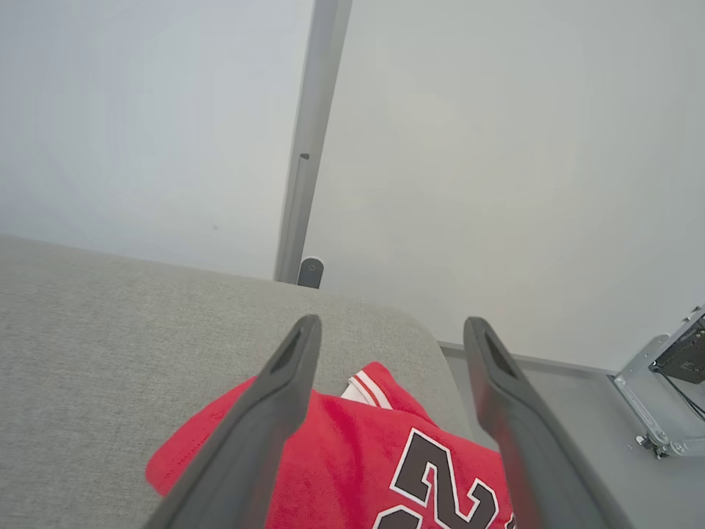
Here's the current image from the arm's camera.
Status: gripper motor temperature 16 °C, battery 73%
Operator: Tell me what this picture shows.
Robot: A robot gripper's view of a red piece of clothing lying on a grey textured surface, with pale panels behind it.
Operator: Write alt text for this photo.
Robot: A gripper's two grey fingers reach toward a red garment with white-and-black lettering on a grey surface.
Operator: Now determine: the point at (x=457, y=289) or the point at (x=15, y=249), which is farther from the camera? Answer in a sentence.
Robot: Given the point at (x=457, y=289) and the point at (x=15, y=249), the farther one from the lens is the point at (x=457, y=289).
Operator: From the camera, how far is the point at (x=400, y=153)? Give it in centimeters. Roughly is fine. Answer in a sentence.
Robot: The depth at the point at (x=400, y=153) is 58 cm.
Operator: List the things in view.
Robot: Two grey gripper fingers, a red garment with printed characters, a grey textured surface, pale wall panels, and a metal frame with a dark device at the right.
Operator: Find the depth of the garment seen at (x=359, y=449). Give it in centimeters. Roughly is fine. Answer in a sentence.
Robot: The garment seen at (x=359, y=449) has a depth from the camera of 25 cm.
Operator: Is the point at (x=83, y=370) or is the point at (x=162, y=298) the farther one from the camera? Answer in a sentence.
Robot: Ranking the point at (x=83, y=370) and the point at (x=162, y=298) by depth, the farther comes out as the point at (x=162, y=298).
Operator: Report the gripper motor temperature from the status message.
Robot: 16 °C
